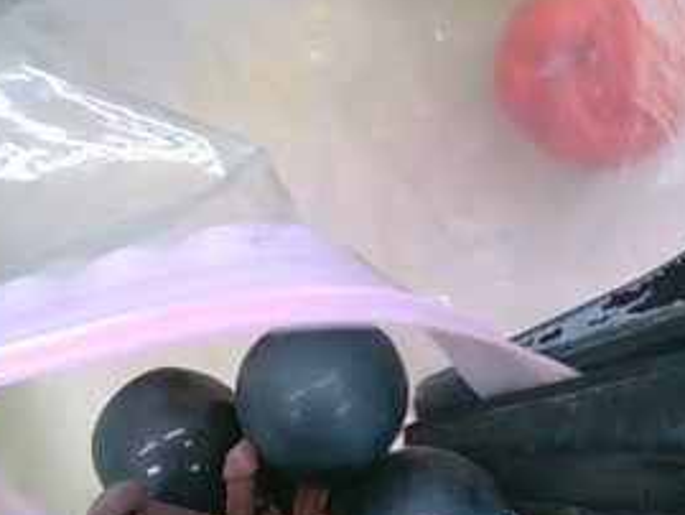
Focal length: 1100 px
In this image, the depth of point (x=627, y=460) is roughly 4.9 in.
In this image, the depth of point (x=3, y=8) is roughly 15.4 in.
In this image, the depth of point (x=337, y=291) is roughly 4.5 in.
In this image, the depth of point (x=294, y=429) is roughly 4.5 in.
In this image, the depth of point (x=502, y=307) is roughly 15.7 in.
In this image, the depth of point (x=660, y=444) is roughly 4.5 in.
